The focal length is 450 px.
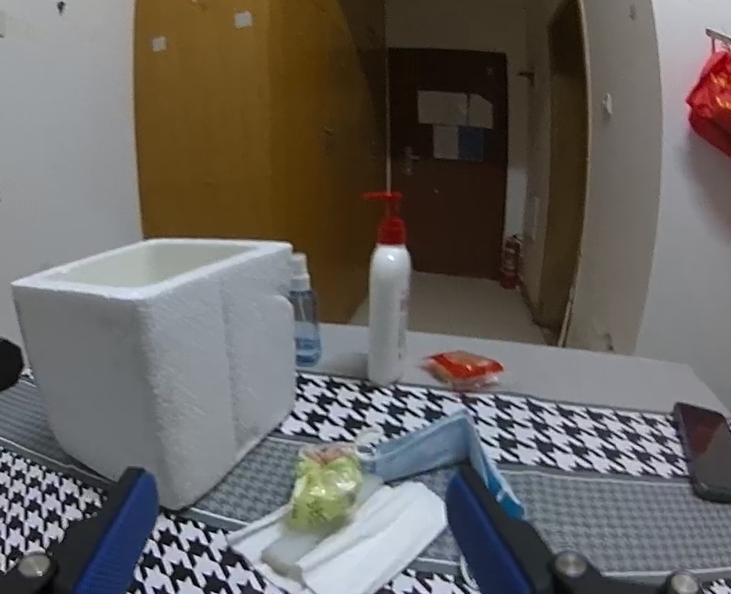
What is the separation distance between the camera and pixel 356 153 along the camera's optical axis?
8.826 feet

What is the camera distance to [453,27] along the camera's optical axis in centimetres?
338.4

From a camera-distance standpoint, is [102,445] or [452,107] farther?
[452,107]

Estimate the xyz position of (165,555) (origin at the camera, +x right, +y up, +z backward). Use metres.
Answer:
(-0.126, -0.166, -0.229)

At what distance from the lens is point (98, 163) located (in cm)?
134.4

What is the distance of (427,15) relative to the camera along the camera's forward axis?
339.5cm

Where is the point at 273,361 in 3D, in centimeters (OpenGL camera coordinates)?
(-7.7, -5.4, -36.5)

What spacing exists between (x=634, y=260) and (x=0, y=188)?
2.013 meters

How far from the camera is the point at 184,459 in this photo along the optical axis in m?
0.258

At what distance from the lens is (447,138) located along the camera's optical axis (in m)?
3.703

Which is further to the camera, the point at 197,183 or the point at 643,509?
the point at 197,183

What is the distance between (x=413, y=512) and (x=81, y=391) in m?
0.253

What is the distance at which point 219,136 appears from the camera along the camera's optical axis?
1.471m

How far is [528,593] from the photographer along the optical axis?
2.57 inches

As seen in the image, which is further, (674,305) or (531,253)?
(531,253)

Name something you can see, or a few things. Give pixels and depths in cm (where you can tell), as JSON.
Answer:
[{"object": "red packet", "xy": [464, 369], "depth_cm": 46.7}, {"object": "dark phone", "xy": [713, 450]}, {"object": "white pump bottle", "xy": [389, 320], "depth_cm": 44.8}, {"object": "white foam box", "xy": [156, 364], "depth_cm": 23.4}, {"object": "blue mask", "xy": [431, 450], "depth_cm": 32.8}, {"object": "small blue spray bottle", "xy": [304, 320]}]

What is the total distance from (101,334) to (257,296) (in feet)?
0.402

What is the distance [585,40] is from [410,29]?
222.3 cm
